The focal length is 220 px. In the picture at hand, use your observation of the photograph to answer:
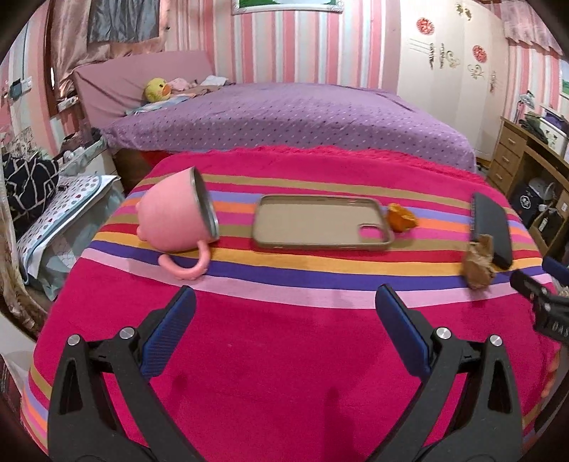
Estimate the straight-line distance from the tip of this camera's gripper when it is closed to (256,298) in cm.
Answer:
5.4

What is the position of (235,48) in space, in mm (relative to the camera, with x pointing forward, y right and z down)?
(2049, -612, -2232)

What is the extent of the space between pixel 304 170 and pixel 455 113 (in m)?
2.54

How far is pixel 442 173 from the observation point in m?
0.32

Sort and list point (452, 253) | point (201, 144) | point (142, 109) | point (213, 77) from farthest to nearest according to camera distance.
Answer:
point (213, 77) > point (142, 109) > point (201, 144) > point (452, 253)

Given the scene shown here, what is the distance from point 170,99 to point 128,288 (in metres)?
1.71

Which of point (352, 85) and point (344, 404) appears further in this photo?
point (352, 85)

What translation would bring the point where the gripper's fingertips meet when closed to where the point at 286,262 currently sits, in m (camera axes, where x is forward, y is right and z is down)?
(0.069, 0.003, -0.002)

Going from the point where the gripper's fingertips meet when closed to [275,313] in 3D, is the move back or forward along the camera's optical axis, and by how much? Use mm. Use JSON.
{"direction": "forward", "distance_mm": 33}

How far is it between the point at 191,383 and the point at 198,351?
1.05 inches

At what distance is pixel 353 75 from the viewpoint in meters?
2.12

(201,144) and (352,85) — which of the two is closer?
(201,144)

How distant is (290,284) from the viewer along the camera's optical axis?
0.18 meters

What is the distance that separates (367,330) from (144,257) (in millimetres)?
222

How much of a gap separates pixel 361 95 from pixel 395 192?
1401 mm

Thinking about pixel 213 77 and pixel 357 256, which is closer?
pixel 357 256

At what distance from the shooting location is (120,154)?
0.98 metres

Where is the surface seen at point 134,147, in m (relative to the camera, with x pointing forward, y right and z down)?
(0.942, -0.817, -0.429)

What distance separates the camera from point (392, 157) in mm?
340

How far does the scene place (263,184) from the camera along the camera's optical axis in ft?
0.93

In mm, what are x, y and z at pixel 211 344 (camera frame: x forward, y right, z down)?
(141, -54, 88)

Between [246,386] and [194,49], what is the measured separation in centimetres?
315.8

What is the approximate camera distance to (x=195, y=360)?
12.9 cm

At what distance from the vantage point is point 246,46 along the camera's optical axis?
2.02 meters

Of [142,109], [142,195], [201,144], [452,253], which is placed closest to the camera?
[452,253]

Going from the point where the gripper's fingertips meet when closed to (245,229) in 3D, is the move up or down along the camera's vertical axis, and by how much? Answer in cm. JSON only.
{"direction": "up", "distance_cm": 3.1}

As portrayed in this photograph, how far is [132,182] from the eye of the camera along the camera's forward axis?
109.8 centimetres
